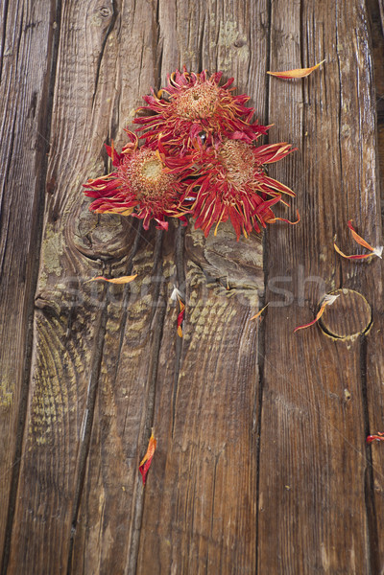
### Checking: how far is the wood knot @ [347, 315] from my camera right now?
373 millimetres

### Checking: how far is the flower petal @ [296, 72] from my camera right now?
392 millimetres

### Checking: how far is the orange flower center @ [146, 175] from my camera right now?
362 millimetres

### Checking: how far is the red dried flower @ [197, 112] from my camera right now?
358 millimetres

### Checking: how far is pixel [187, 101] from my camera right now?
362 millimetres

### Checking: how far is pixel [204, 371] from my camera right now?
374 millimetres

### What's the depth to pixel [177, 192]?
366 millimetres

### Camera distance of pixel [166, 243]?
384 millimetres

